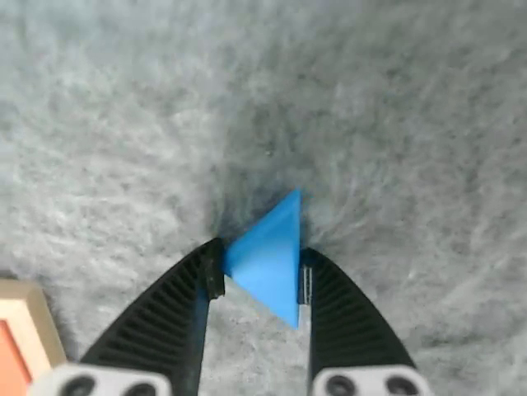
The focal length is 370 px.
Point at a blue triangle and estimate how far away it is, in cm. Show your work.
Pixel: (270, 248)
Opposite edges: (224, 257), (299, 259)
Size in pixels = sqrt((299 - 224)^2 + (259 - 257)^2) = 75 px
True size: about 2.3 cm
Depth = focal length * true size / size in pixels = 370 * 2.3 / 75 = 11.3 cm
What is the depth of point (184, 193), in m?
0.110
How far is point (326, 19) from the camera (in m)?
0.084
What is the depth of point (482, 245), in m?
0.116
